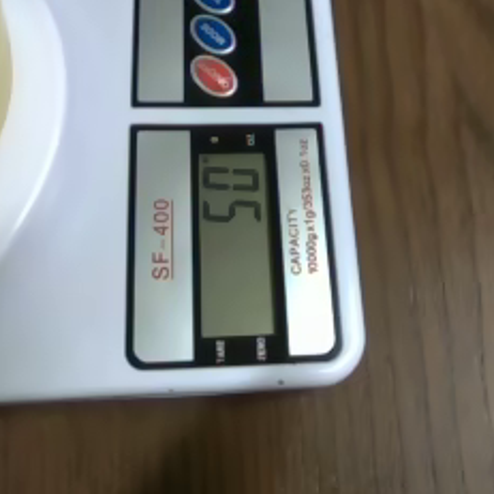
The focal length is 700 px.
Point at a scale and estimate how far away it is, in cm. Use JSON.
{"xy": [131, 270], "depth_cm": 18.5}
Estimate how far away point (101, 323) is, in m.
0.18
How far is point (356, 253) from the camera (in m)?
0.19
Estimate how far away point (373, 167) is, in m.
0.22
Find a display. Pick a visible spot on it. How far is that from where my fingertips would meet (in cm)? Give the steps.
Where the fingertips would meet: pixel (264, 400), depth ≈ 9.5 cm
Display: pixel (232, 174), depth ≈ 19.9 cm
Ahead = object depth - fingertip depth = 19.9 - 9.5 = 10.4 cm
Right of the fingertips ≈ -1.0 cm
Down from the fingertips ≈ -2.8 cm
Straight-line distance = √(ahead² + right² + down²) = √(10.4² + (-1.0)² + (-2.8)²) = 10.8 cm
